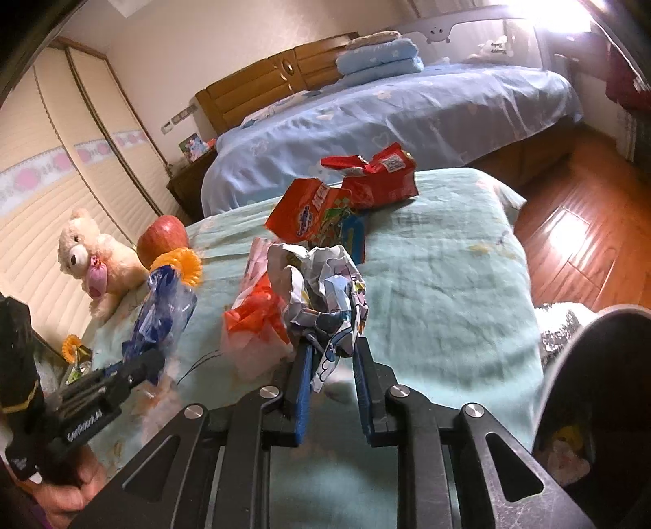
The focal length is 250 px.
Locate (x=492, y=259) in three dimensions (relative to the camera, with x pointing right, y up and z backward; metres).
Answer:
(0.106, 0.014, -0.139)

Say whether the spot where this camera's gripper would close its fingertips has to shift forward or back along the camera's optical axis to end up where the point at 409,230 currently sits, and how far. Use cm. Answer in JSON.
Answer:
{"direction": "forward", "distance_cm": 5.7}

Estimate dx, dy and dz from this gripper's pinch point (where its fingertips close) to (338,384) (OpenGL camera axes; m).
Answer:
(0.003, -0.019, 0.004)

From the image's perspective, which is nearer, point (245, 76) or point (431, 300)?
point (431, 300)

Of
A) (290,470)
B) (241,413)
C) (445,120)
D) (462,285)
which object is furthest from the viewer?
(445,120)

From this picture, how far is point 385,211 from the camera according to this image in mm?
208

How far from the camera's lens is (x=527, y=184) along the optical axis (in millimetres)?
786

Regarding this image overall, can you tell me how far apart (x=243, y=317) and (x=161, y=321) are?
0.282 feet

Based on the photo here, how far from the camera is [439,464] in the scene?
4.5 centimetres

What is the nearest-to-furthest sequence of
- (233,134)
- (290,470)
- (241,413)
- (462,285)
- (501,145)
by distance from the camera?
1. (241,413)
2. (290,470)
3. (462,285)
4. (501,145)
5. (233,134)

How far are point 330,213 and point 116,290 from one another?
46.7 cm

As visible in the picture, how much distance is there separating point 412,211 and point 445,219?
0.03m

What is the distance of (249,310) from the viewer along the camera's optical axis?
0.13m

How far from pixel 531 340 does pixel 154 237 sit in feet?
1.36

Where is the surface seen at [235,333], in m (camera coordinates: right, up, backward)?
(-0.051, -0.029, -0.127)

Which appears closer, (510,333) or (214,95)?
(510,333)

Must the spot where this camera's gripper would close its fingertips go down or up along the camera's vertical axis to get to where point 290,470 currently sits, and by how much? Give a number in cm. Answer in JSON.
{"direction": "down", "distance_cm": 6.2}

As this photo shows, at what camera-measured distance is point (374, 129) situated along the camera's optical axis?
1.390 feet

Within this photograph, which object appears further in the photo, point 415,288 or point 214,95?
point 214,95

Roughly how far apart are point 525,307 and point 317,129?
0.46 meters

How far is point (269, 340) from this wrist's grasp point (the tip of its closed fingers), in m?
0.04

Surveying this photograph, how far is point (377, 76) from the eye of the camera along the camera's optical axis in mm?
1115

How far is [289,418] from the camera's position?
0.07 metres

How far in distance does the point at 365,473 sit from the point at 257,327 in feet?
0.31

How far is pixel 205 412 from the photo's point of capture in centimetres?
6.3

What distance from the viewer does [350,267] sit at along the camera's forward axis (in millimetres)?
126

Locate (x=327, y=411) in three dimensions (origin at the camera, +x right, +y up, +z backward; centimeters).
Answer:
(-0.1, -6.7, -11.6)
